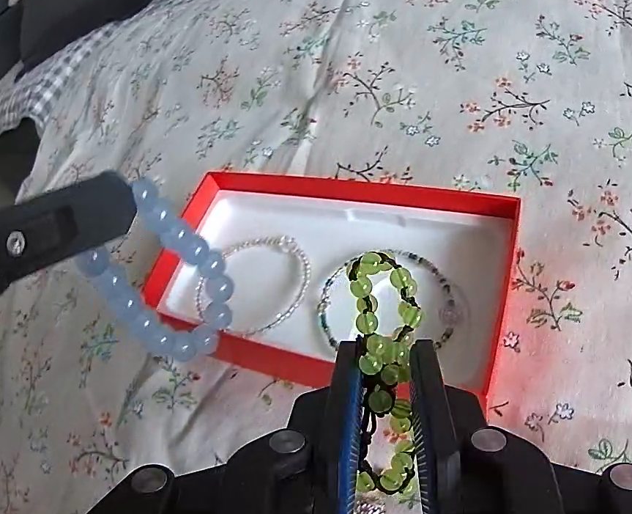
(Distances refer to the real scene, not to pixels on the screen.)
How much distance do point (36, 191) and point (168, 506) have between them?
61.8cm

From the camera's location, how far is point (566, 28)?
0.27m

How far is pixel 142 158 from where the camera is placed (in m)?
0.40

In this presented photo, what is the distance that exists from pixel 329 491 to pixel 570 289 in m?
0.18

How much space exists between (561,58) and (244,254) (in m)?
0.26

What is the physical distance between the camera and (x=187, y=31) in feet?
1.59

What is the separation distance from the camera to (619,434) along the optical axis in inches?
6.09

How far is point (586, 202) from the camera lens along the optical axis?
220mm

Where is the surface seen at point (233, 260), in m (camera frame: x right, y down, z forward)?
(-0.045, 0.002, 0.246)

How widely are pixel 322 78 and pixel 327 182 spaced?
0.511 feet

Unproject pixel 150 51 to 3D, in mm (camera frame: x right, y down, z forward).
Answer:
(-220, -255, 509)

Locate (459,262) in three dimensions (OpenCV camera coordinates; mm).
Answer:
(65, 3, 198)

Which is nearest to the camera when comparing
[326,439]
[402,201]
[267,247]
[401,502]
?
[326,439]

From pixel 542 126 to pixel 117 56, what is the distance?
0.57 metres

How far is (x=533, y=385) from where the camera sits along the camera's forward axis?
7.40 inches

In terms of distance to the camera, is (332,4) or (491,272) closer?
(491,272)

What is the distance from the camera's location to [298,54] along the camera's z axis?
1.185ft

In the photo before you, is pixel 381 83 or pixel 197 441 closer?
pixel 197 441

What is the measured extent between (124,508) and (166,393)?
19.8cm

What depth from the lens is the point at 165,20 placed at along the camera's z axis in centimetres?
55.0

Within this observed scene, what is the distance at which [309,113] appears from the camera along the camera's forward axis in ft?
1.10

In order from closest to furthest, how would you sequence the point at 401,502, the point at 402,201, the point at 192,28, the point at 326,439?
the point at 326,439, the point at 401,502, the point at 402,201, the point at 192,28

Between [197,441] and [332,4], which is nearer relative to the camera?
[197,441]
